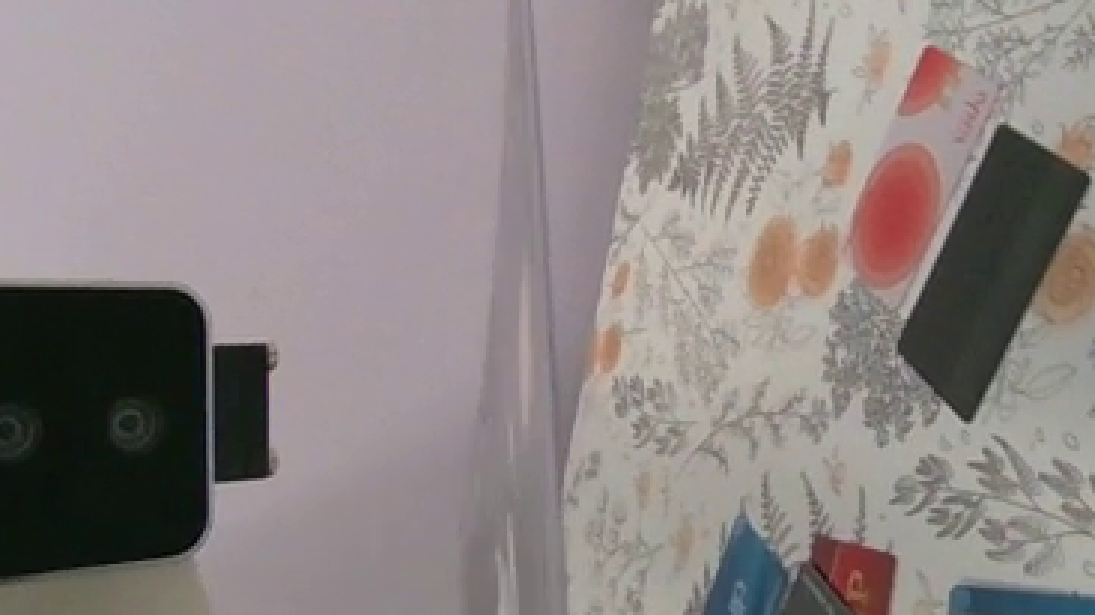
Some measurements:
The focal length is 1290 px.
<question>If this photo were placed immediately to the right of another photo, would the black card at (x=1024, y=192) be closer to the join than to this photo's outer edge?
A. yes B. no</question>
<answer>B</answer>
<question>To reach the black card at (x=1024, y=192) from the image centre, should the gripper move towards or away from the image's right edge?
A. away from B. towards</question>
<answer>B</answer>
